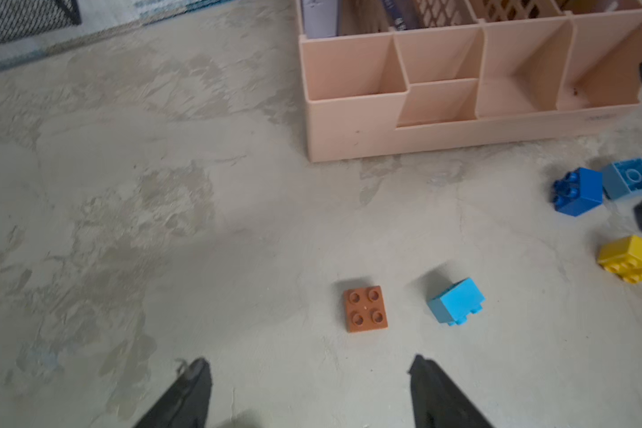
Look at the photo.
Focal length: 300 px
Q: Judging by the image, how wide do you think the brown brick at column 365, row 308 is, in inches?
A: 1.3 inches.
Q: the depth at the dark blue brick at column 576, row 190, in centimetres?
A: 27.1 centimetres.
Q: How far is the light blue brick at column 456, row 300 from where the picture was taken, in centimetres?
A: 23.3 centimetres.
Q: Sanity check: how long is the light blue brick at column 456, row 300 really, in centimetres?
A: 4.0 centimetres.
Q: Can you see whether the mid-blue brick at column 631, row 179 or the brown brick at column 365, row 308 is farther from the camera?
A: The mid-blue brick.
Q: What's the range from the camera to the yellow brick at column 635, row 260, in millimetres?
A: 247 millimetres.
